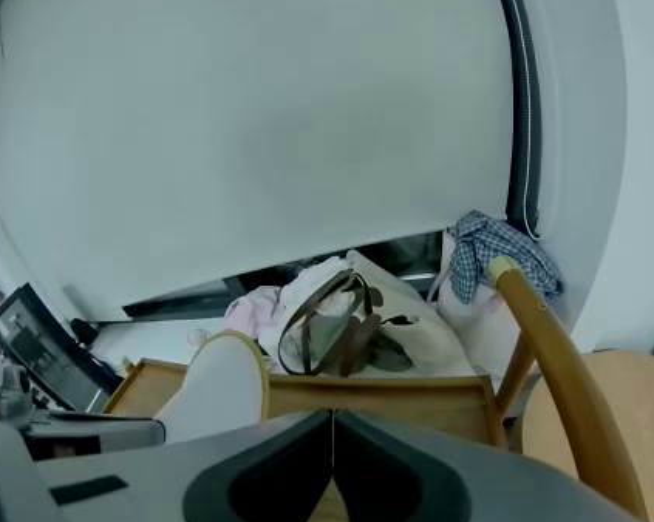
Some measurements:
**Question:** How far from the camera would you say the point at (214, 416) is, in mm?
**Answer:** 155 millimetres

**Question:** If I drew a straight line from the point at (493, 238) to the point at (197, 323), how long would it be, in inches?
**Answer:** 46.2 inches

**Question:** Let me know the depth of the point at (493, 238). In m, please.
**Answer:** 0.409 metres

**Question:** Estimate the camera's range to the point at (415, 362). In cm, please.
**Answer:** 49.5 centimetres

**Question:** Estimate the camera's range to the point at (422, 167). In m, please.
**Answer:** 0.507 metres

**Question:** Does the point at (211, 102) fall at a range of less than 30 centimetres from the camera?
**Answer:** No

